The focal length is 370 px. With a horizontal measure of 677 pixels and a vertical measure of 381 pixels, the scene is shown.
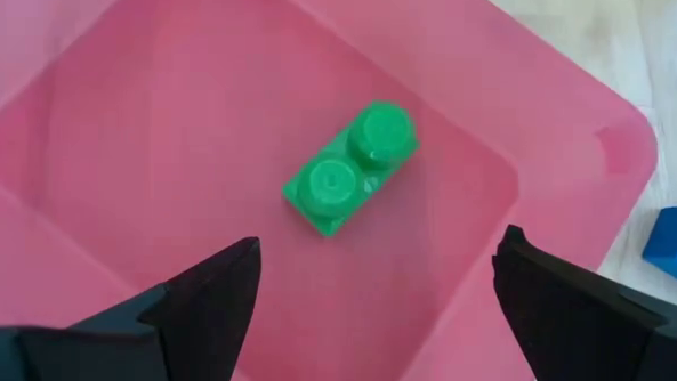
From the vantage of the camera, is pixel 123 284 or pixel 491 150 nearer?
pixel 123 284

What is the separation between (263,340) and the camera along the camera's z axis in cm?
17.0

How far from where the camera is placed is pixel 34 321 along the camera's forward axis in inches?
6.39

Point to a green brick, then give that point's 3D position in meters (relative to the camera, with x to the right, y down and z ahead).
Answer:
(351,169), at (0.005, -0.009, 0.150)

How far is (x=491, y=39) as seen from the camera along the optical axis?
14.6 cm

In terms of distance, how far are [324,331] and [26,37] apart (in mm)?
195

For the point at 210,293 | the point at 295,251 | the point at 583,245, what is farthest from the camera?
the point at 295,251

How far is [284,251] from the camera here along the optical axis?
0.178 m

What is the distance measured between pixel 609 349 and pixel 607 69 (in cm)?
21.1

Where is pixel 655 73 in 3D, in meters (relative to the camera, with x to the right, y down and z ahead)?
(0.188, -0.070, 0.216)

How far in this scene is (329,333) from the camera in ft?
0.570

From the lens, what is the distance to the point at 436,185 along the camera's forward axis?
0.192m

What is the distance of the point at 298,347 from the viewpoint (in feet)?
0.562

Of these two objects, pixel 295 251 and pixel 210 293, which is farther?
pixel 295 251

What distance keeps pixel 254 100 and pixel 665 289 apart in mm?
237

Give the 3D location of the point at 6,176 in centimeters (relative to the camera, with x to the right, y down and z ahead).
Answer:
(-15.8, -0.7, 17.2)

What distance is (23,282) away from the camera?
164mm

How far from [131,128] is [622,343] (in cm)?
20.1
